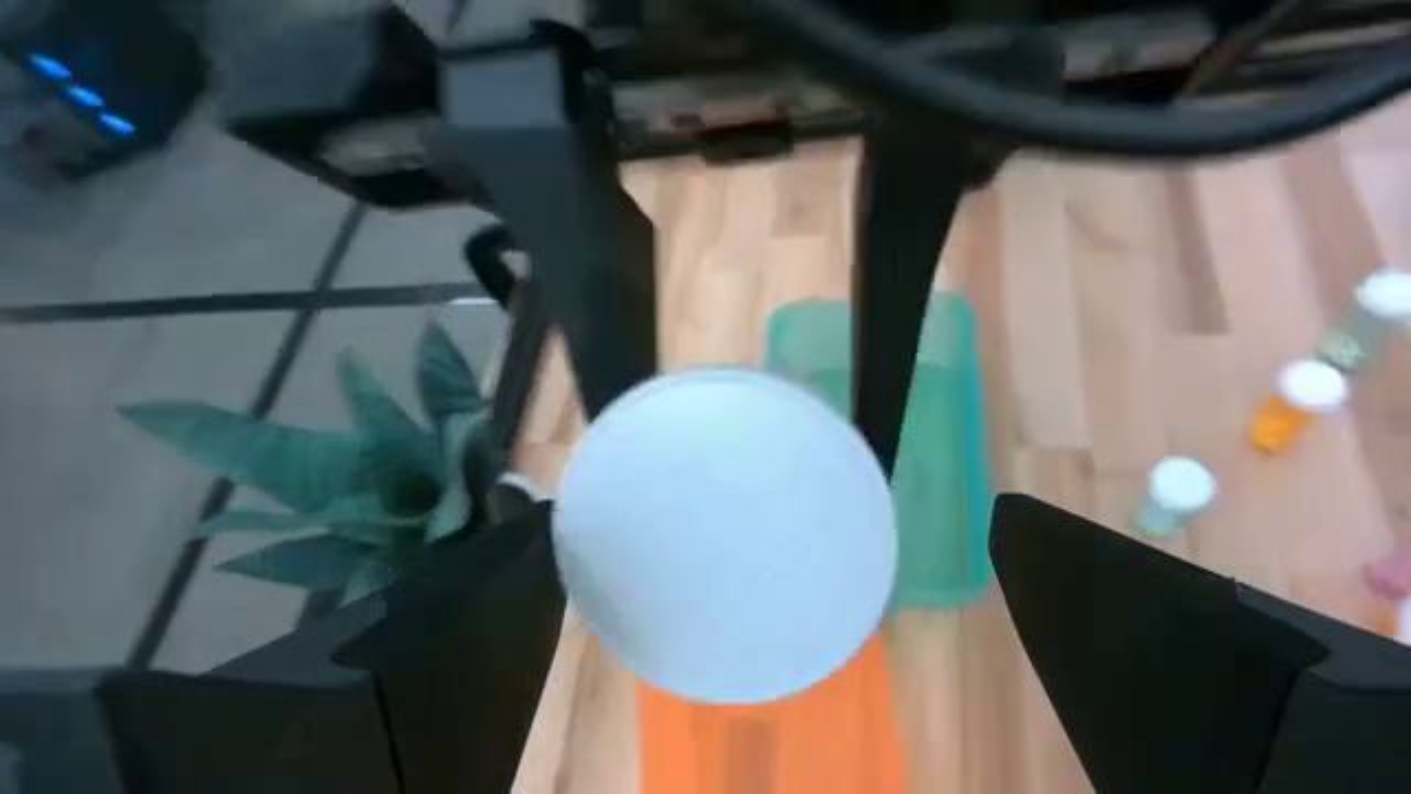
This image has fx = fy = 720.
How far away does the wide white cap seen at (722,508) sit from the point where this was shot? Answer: 8.9 centimeters.
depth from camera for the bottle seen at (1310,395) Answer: 36.1 centimeters.
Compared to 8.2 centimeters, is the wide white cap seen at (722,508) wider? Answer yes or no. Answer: No.
